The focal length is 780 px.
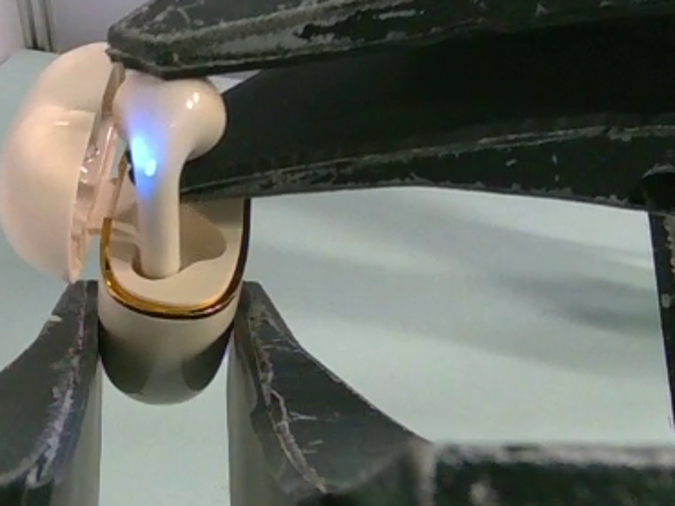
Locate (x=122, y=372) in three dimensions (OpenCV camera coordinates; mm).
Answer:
(-35, 20, 126)

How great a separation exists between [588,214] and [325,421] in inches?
26.73

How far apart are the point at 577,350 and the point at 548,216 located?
161 millimetres

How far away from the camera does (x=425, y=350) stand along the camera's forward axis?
0.58 meters

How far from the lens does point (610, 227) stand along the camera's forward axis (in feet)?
2.37

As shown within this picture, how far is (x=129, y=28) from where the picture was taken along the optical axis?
107 mm

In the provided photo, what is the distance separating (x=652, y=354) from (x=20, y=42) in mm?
783

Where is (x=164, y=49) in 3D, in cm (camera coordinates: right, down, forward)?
(-2.4, -2.8, 10.4)

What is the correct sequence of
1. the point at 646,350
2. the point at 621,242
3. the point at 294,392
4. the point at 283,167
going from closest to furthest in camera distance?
1. the point at 294,392
2. the point at 283,167
3. the point at 646,350
4. the point at 621,242

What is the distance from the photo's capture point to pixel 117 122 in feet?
0.36

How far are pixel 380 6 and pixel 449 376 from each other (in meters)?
0.48

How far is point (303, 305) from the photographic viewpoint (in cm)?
60.8

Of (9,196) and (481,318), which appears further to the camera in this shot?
(481,318)

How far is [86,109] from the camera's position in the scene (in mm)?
120

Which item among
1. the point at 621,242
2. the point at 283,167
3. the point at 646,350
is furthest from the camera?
the point at 621,242

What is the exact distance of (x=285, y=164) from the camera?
118 millimetres

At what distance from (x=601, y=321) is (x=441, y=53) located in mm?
535

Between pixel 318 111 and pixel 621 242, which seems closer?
pixel 318 111

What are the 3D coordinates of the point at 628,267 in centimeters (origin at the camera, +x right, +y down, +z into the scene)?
(22.7, 1.0, 68.0)

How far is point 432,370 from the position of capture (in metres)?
0.57

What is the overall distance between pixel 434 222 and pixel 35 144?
60.5 cm

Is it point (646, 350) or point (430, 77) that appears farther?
point (646, 350)

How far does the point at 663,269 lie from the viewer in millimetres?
684
